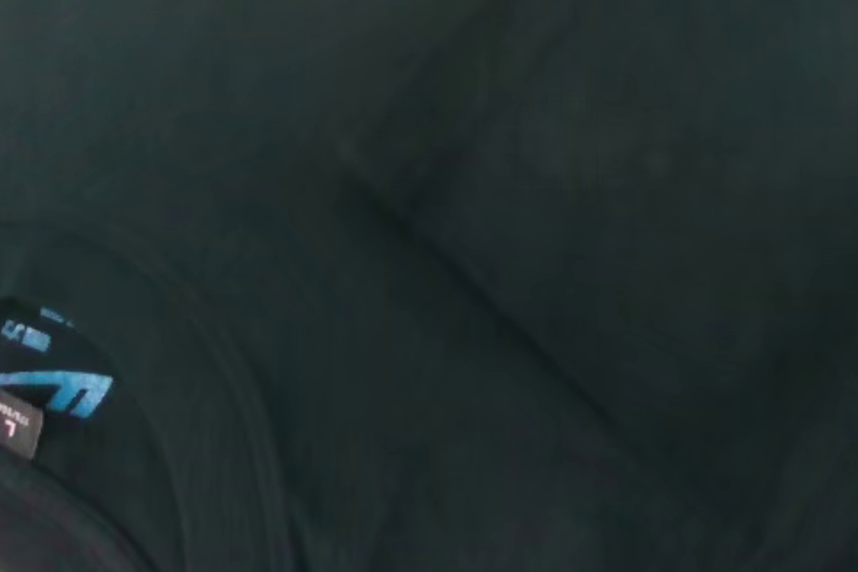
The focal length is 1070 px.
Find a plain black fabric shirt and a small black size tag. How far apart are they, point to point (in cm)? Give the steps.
Plain black fabric shirt: pixel (581, 234), depth ≈ 22.7 cm
Small black size tag: pixel (11, 422), depth ≈ 27.5 cm
Offset across the image ≈ 15.1 cm
Depth offset = 27.5 - 22.7 = 4.8 cm
Total distance = √(offset across the image² + depth offset²) = √(15.1² + 4.8²) = 15.8 cm
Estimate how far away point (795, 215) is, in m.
0.209
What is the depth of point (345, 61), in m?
0.264
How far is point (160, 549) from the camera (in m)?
0.250
